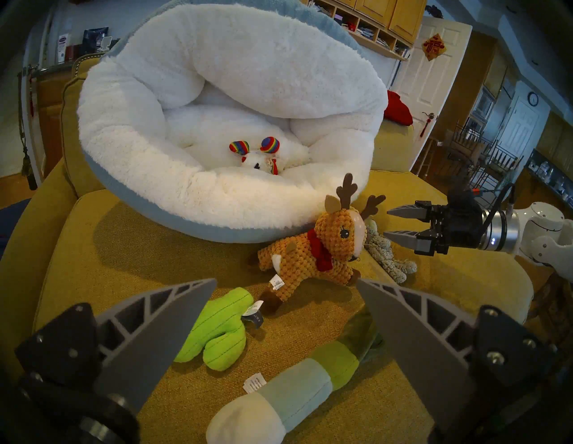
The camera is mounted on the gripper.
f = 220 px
Which is at a greater distance from the camera, the cactus at (216, 329) or point (193, 179)? point (193, 179)
How much deeper does point (426, 152) sit in the image than point (171, 75)? 2441 mm
Please estimate how far the cactus at (216, 329) lies from point (473, 110). 4043 mm
